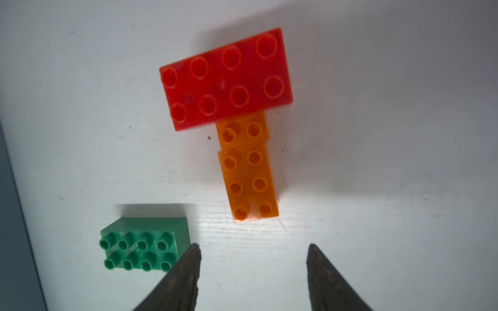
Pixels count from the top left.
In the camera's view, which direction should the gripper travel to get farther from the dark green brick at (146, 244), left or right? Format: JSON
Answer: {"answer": "right"}
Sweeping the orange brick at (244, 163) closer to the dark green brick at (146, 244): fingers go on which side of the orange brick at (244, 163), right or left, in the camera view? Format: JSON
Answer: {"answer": "right"}
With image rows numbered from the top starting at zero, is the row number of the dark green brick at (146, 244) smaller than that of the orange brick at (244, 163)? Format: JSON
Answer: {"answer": "no"}
